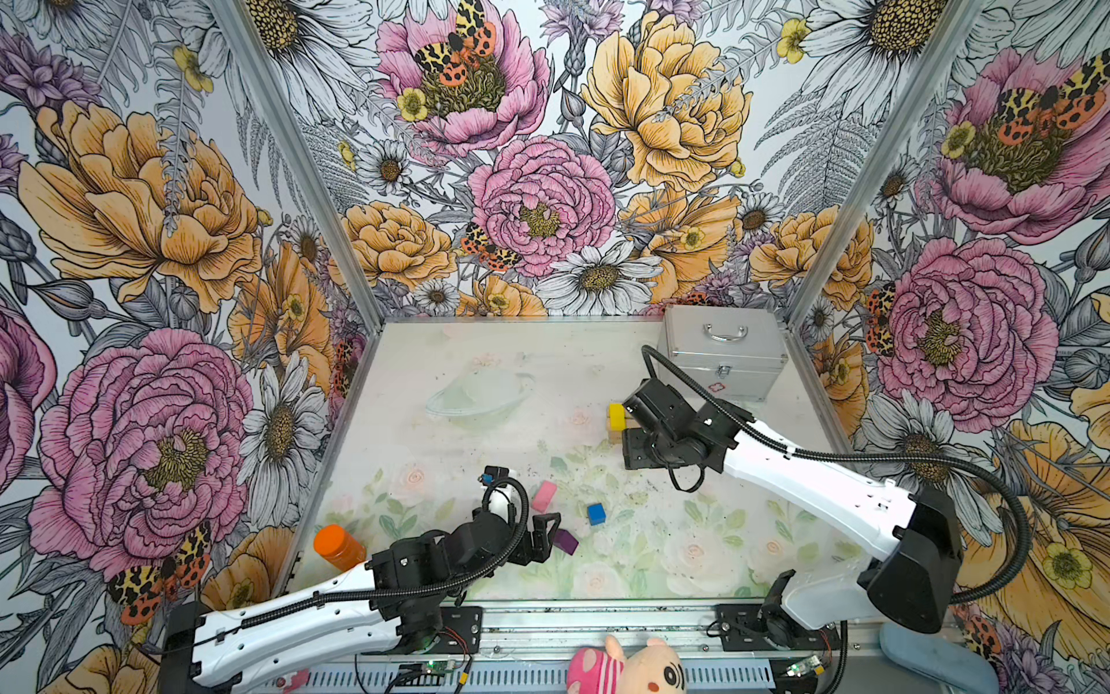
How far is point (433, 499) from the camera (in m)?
0.916
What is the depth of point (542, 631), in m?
0.768
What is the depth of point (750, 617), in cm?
76.3
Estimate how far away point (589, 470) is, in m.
0.947
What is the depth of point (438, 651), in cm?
74.0
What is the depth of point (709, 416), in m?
0.555
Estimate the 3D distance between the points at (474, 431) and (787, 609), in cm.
68.7
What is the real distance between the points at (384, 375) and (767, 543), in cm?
95.2
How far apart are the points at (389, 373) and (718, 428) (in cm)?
86.5
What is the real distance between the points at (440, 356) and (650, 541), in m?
0.690
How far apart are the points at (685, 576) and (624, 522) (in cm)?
14.5
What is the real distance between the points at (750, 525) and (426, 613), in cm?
61.5
